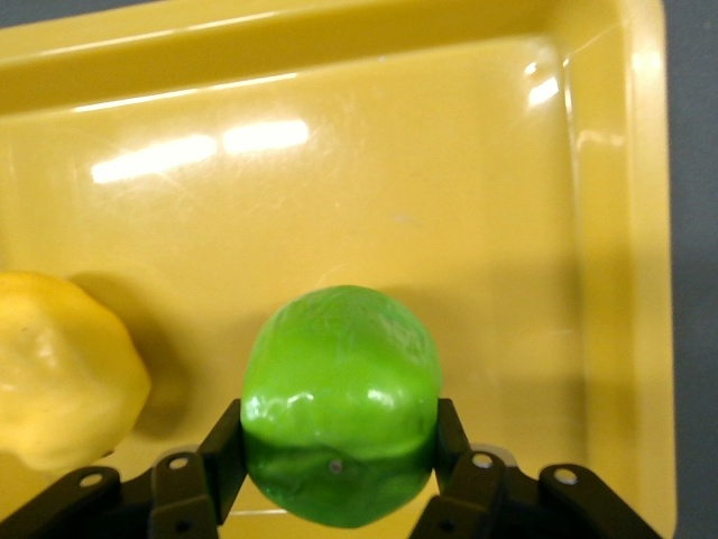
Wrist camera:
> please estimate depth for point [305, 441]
That's 4.9 in.
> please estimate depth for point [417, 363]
That's 5.4 in.
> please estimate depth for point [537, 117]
That's 7.5 in.
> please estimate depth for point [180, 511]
That's 3.4 in.
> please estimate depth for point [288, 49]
That's 7.5 in.
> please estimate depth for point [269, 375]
That's 5.1 in.
